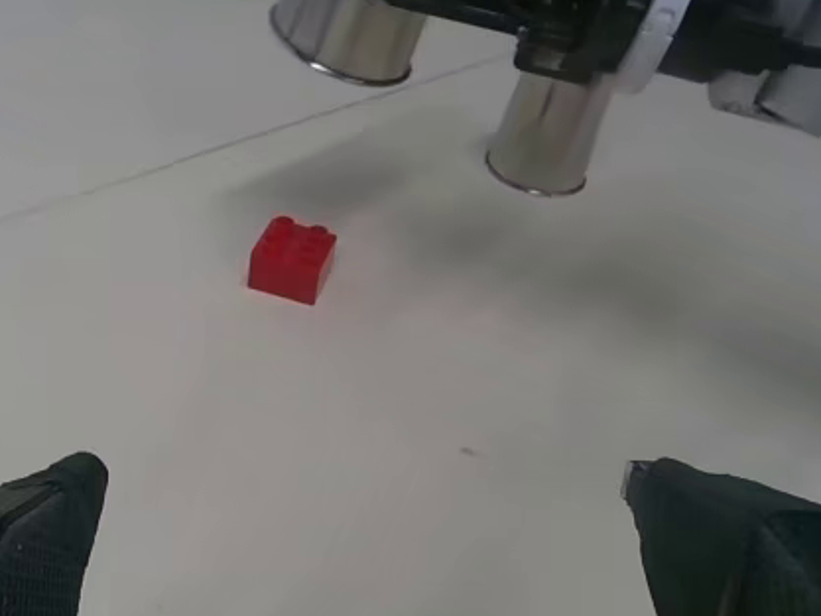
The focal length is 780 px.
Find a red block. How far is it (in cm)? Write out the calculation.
Pixel: (290, 258)
Edges: (252, 248), (329, 270)
Apparent size = √((329 − 252)² + (270 − 248)²) = 80 px
Real size ≈ 3.4 cm
Distance from the camera = focal length × real size / apparent size = 780 × 3.4 / 80 = 33.1 cm
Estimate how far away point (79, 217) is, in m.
0.358
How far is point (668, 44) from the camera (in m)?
0.235
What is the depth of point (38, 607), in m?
0.079
